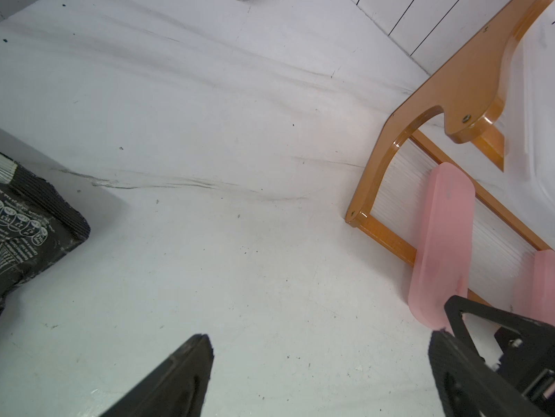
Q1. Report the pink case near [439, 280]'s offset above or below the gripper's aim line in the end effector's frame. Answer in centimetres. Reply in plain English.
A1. For the arm to point straight at the pink case near [439, 280], its up/down shift in the gripper frame is 10.8 centimeters down.

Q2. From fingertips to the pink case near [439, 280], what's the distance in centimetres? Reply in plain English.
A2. Right now, the pink case near [439, 280] is 24.0 centimeters from the gripper tips.

